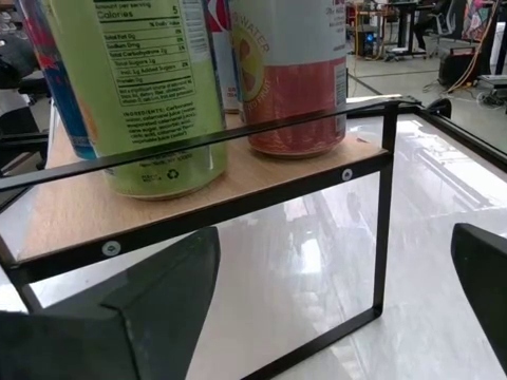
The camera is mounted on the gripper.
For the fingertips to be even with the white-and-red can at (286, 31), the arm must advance 0.093 m.
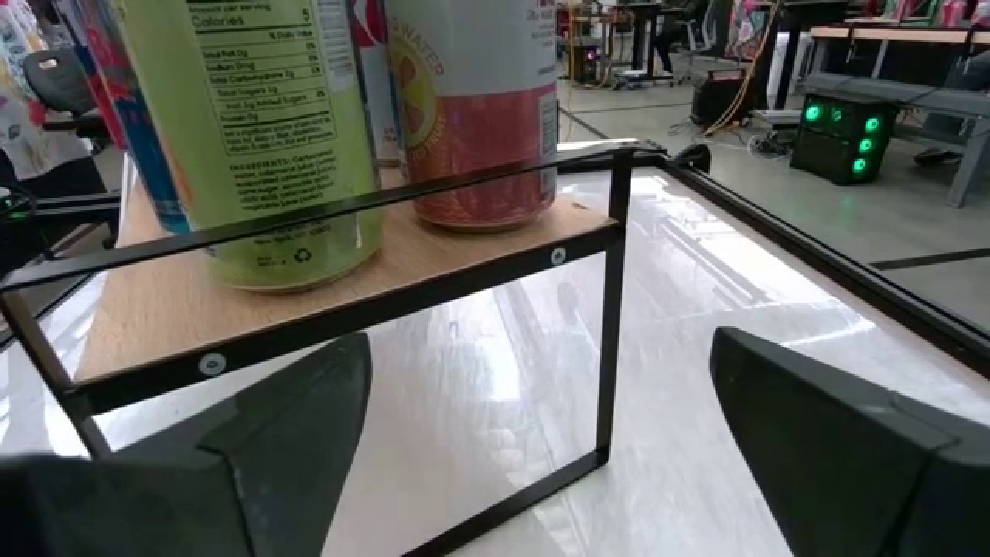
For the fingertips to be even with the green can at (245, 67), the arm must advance 0.055 m.
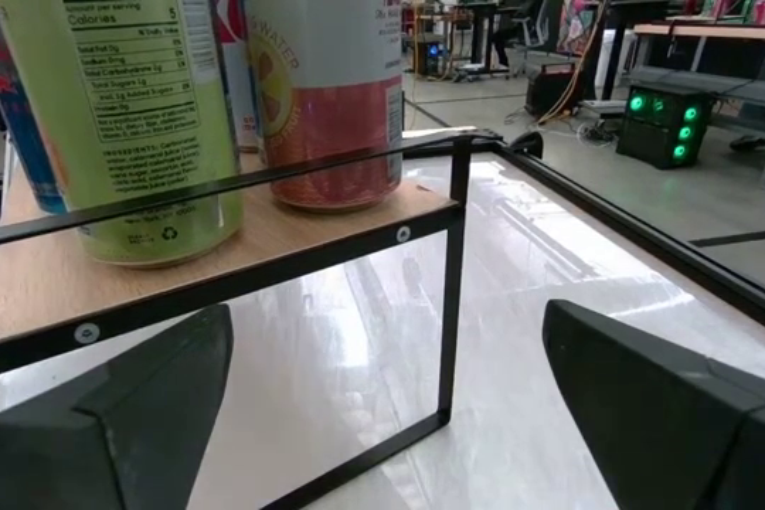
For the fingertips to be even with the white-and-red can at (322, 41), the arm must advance 0.093 m.
